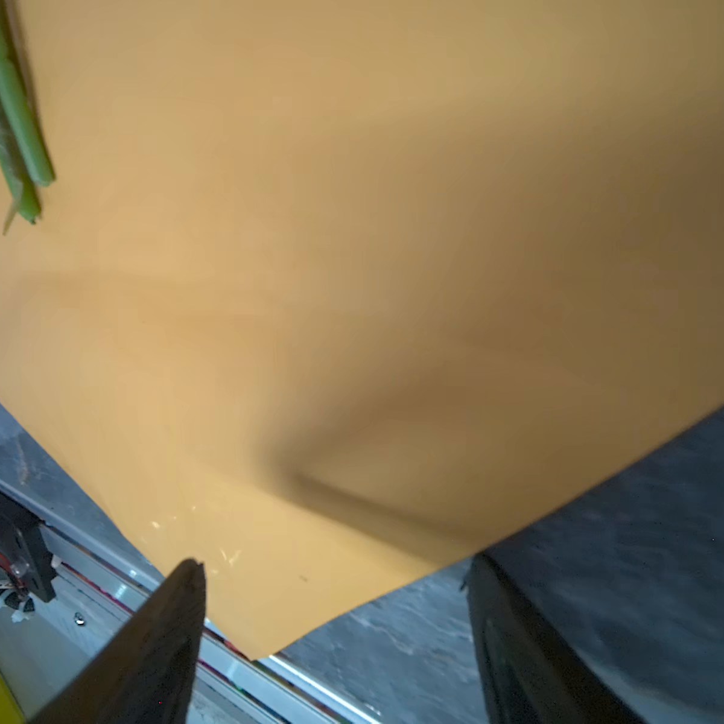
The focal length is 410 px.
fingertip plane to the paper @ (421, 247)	1.2 cm.
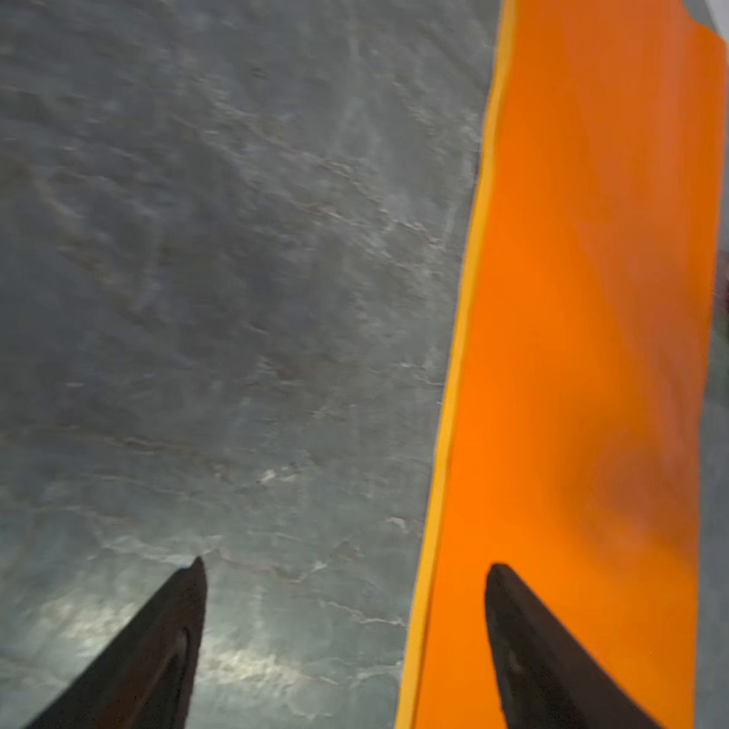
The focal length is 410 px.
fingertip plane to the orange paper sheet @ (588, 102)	24.1 cm.
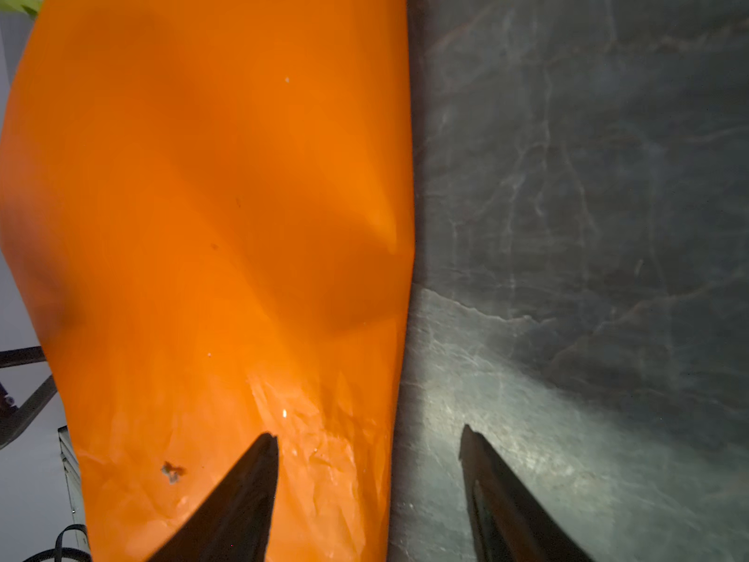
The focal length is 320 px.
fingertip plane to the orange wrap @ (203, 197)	6.7 cm.
